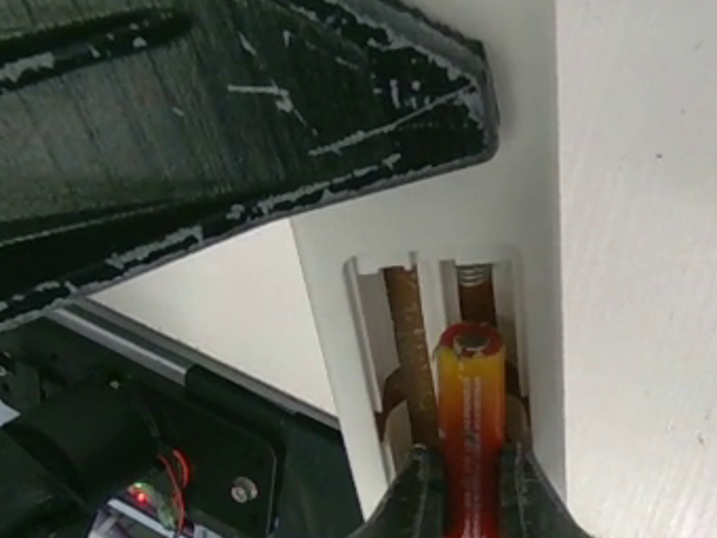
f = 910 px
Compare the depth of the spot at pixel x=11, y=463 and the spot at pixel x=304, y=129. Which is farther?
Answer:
spot at pixel x=11, y=463
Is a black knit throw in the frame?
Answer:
Nope.
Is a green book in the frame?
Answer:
Nope.
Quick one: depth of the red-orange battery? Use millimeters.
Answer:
126
